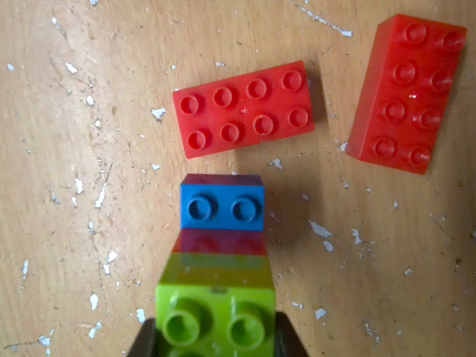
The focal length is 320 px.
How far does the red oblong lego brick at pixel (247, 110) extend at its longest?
roughly 6.2 cm

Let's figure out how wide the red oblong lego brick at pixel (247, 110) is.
roughly 3.1 cm

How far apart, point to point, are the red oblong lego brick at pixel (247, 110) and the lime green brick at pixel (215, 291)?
roughly 9.0 cm

